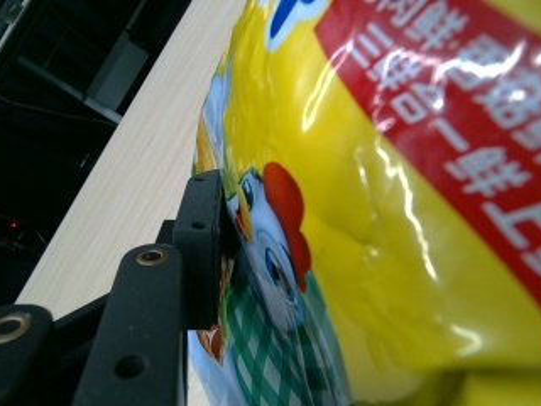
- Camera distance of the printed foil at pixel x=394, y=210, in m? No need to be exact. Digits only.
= 0.05
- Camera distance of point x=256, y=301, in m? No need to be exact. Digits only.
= 0.09
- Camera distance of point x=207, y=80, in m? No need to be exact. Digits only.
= 0.37
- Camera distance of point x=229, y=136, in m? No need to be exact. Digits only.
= 0.09
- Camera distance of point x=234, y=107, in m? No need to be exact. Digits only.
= 0.09
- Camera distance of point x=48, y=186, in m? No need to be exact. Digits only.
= 1.60
